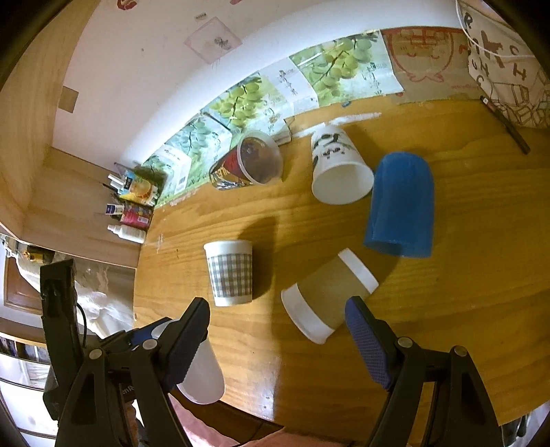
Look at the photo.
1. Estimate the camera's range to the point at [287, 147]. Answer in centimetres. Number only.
33.1
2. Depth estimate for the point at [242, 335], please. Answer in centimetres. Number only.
29.8
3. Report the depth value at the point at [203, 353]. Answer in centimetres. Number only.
16.7
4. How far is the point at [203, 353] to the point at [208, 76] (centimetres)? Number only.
41.0
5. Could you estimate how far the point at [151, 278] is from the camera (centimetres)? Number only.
49.8
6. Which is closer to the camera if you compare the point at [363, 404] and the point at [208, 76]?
point at [363, 404]
